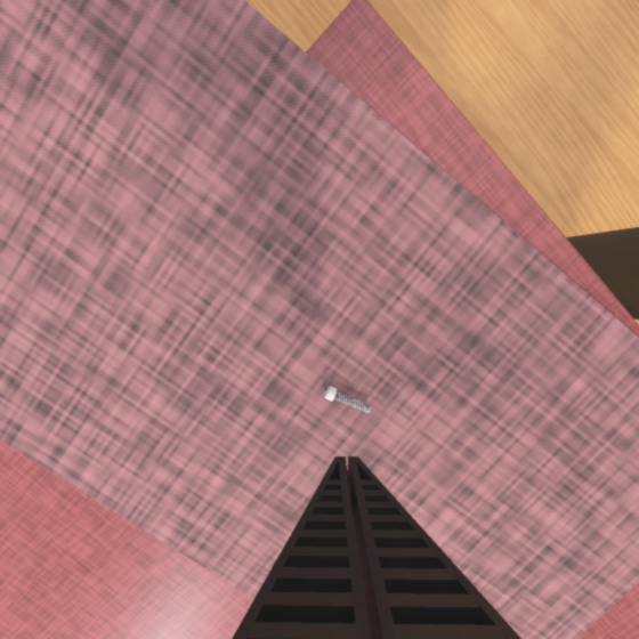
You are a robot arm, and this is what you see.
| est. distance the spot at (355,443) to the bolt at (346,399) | 3 centimeters |
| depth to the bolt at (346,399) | 17 centimeters |
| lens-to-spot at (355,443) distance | 18 centimeters |
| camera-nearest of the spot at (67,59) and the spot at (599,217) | the spot at (67,59) |
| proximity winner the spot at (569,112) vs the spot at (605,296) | the spot at (605,296) |
